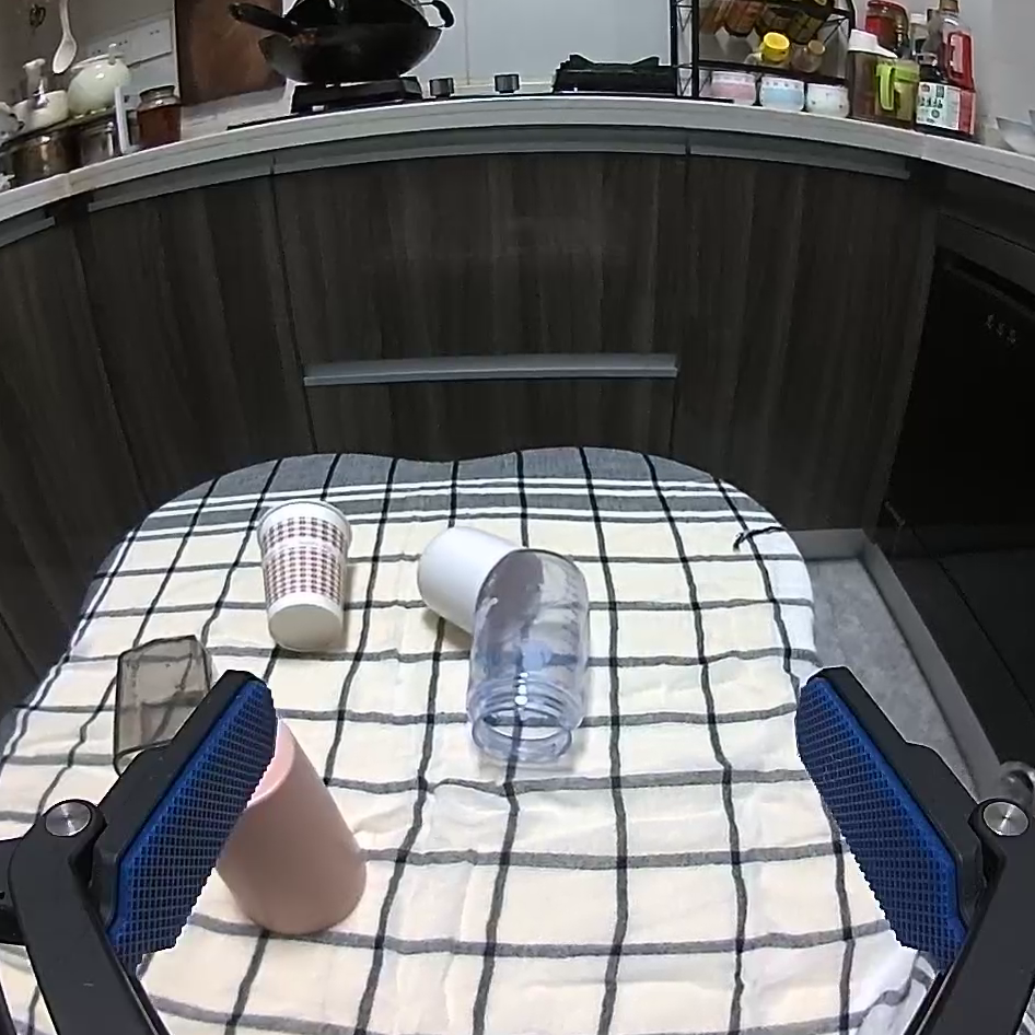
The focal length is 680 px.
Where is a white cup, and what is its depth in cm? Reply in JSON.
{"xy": [455, 565], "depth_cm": 43.7}
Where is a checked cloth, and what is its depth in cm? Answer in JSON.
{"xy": [637, 944], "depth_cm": 26.8}
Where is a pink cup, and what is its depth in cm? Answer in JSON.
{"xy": [291, 865], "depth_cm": 24.6}
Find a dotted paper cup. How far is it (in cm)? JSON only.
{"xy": [303, 539], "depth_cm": 45.6}
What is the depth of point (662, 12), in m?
1.190
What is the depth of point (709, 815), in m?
0.331
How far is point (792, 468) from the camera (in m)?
1.131
